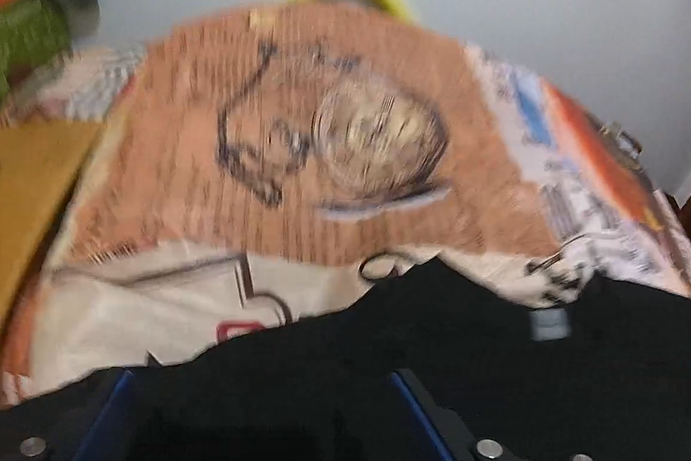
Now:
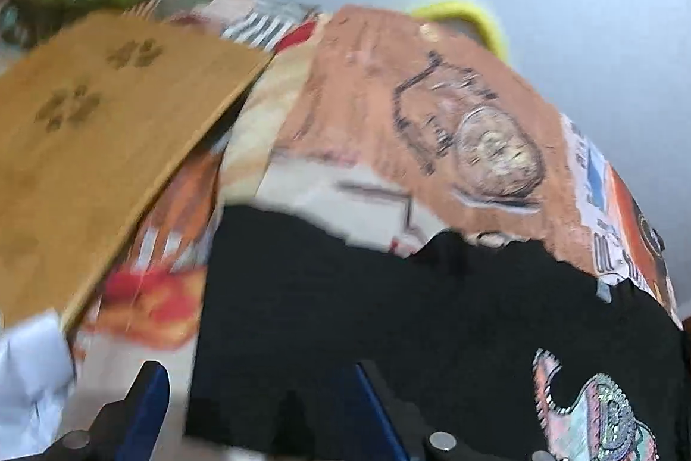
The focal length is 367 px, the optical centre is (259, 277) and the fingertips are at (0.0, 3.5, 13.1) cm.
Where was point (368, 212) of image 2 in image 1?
[180, 303]
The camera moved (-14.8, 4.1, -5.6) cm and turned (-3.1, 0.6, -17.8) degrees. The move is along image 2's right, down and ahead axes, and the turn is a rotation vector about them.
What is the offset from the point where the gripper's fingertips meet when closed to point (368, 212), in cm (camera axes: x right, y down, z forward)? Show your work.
In image 1: (180, 303)
Lens distortion: small
With the camera's turn undone = (180, 303) rotated by (3.1, -0.6, 17.8) degrees = (175, 257)
Shift in x = 175 - 368 = -193 px
Pixels from centre = 175 - 259 = -84 px
Depth = (focal length × move right - pixels from centre × move ahead) / shift = (367 × (-14.8) - (-84) × (-5.6)) / (-193) = (-5431.6 - 470.4) / (-193) = -5902 / (-193) = 30.6 cm
Right of the camera ≈ 9.5 cm
Down from the camera ≈ -5.7 cm
Offset = (right, down, depth) - fingertips = (9.5, -5.7, 30.6) - (0.0, 3.5, 13.1) = (9.5, -9.2, 17.5) cm
Between the fingers? no
